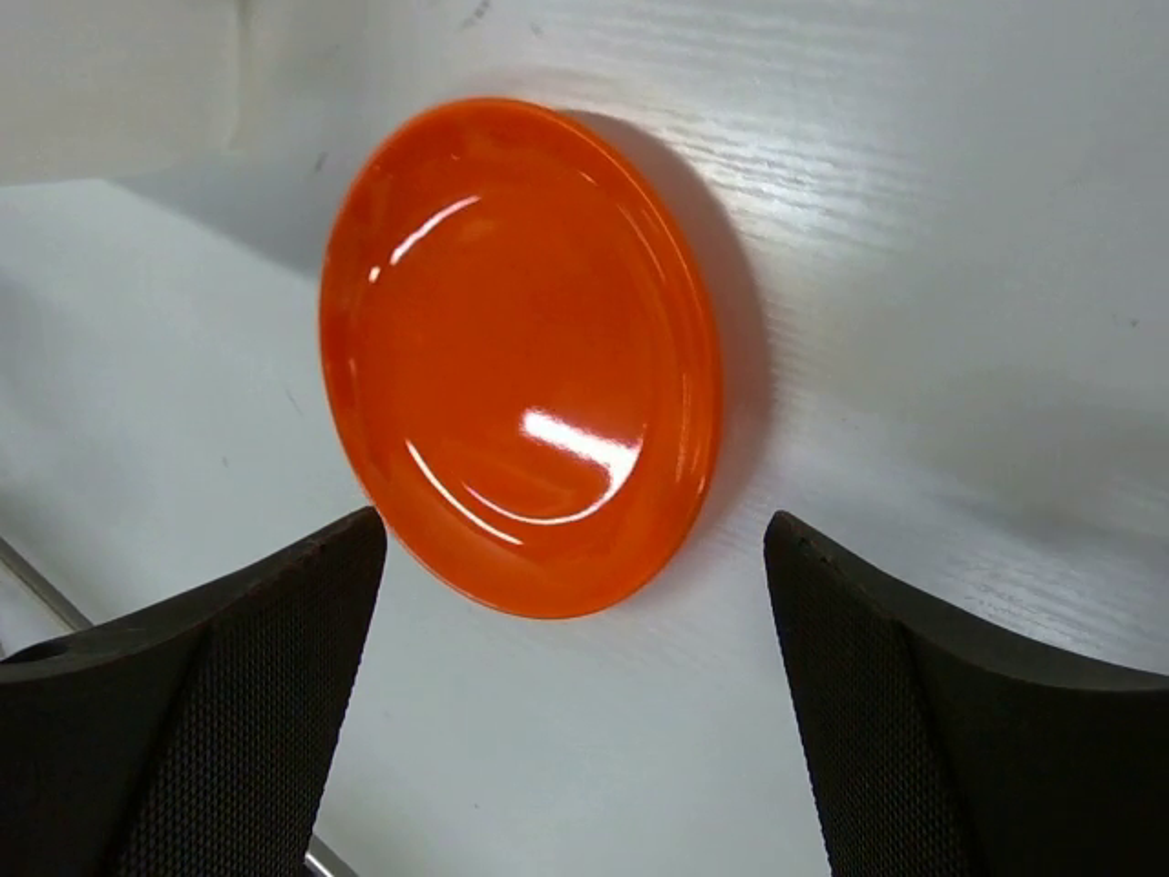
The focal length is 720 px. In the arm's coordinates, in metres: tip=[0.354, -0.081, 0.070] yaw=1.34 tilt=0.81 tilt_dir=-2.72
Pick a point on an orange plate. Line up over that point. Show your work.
Orange plate: at (517, 357)
Where the gripper would land: (679, 466)
Gap right in the image ≈ -0.058 m
Gap up in the image ≈ 0.023 m
Image right, in the arm's axes = (cos(yaw), sin(yaw)) = (cos(1.34), sin(1.34)) = (0.229, 0.973)
Image up, in the arm's axes = (-sin(yaw), cos(yaw)) = (-0.973, 0.229)
Move = gap right × image right + gap up × image up = -0.058 × (0.229, 0.973) + 0.023 × (-0.973, 0.229) = (-0.036, -0.051) m
Goal = tip + move = (0.354, -0.081) + (-0.036, -0.051) = (0.318, -0.132) m
Distance to move = √((-0.036)² + (-0.051)²) = 0.062 m
Lined up to begin with (within 0.02 m)? 0.062 ≥ 0.02, so no
